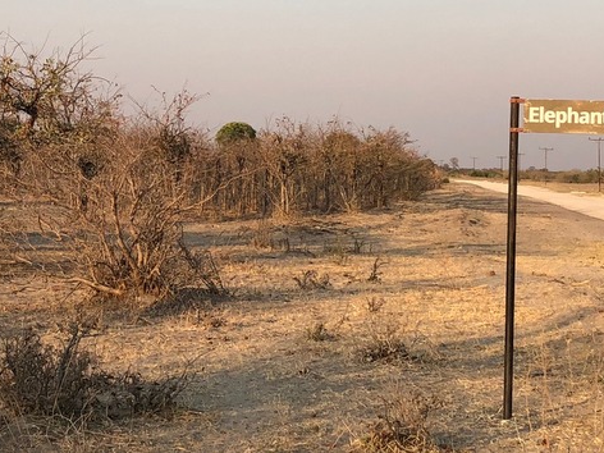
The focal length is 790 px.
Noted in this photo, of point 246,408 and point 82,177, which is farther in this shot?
point 82,177

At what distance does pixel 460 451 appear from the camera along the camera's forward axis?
4.36m

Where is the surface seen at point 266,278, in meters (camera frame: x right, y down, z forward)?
(-0.51, 0.76, 11.54)

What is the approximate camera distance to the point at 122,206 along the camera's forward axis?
8796 millimetres

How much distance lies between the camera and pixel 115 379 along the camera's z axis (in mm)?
5181

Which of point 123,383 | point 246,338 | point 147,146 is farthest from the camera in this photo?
point 147,146

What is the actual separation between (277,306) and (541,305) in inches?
123

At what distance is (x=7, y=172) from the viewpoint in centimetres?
828

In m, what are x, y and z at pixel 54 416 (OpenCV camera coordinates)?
(-1.46, 1.12, 4.74)

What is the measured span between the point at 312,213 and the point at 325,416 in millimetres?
22879

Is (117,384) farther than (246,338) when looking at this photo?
No

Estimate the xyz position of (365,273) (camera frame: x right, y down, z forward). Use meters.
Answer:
(0.99, 0.73, 12.23)

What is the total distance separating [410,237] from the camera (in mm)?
19738

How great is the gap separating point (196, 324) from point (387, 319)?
200cm

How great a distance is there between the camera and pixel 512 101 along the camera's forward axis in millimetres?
4821

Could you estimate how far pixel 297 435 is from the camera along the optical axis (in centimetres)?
465

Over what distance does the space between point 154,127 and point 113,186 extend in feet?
25.6

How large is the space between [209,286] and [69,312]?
165cm

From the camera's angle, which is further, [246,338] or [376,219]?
[376,219]

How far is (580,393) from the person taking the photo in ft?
17.9

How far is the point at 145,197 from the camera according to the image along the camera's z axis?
28.8ft

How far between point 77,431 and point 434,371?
2.88m

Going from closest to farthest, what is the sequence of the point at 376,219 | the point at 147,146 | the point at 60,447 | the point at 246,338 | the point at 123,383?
the point at 60,447
the point at 123,383
the point at 246,338
the point at 147,146
the point at 376,219
